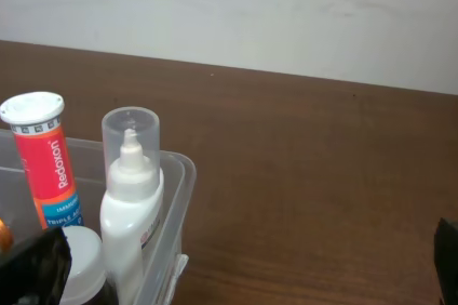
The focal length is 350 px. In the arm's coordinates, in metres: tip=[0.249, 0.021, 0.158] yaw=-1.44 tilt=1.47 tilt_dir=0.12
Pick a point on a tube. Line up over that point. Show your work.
Tube: at (41, 156)
Where the gripper would land: below the image
Error right in the image ≈ -0.114 m
Error up in the image ≈ 0.102 m
Image right, in the arm's axes = (cos(yaw), sin(yaw)) = (cos(-1.44), sin(-1.44)) = (0.130, -0.991)
Image up, in the arm's axes = (-sin(yaw), cos(yaw)) = (0.991, 0.130)
Move = error right × image right + error up × image up = -0.114 × (0.130, -0.991) + 0.102 × (0.991, 0.130) = (0.086, 0.126) m
New position = tip + move = (0.249, 0.021) + (0.086, 0.126) = (0.335, 0.147) m
Distance to move = √(0.086² + 0.126²) = 0.153 m
Lined up already (within 0.02 m)? 0.153 ≥ 0.02, so no
